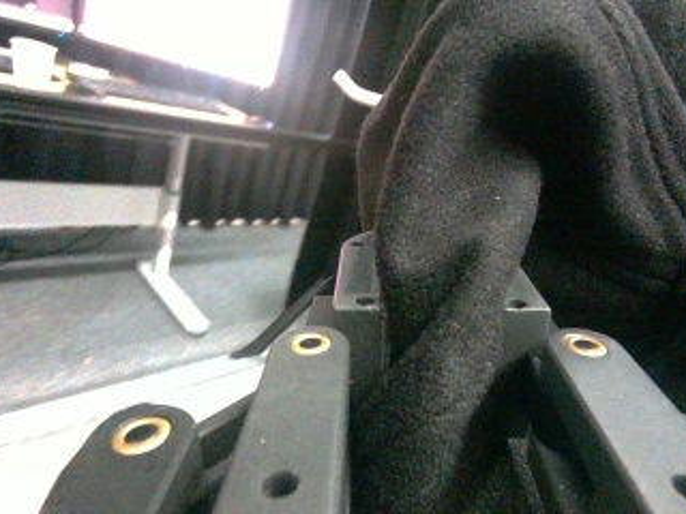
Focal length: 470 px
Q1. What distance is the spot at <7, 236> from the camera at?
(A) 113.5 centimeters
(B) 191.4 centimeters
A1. (B) 191.4 centimeters

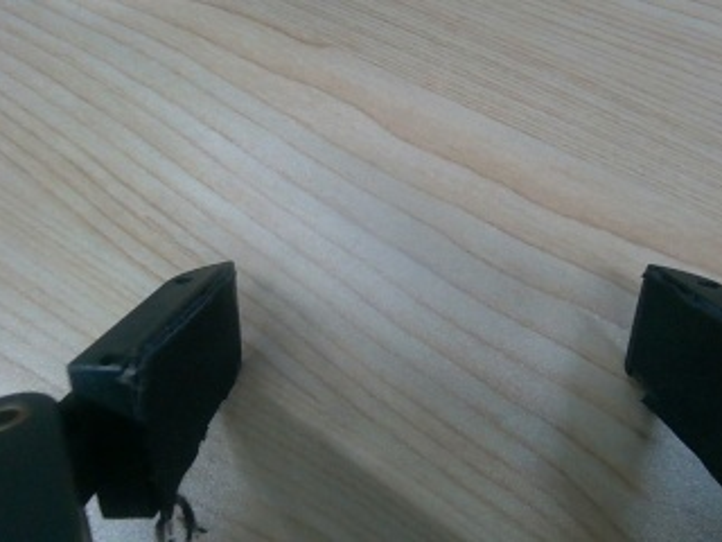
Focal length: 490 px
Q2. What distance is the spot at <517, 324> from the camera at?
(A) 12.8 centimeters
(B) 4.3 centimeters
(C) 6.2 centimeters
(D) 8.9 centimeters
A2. (A) 12.8 centimeters

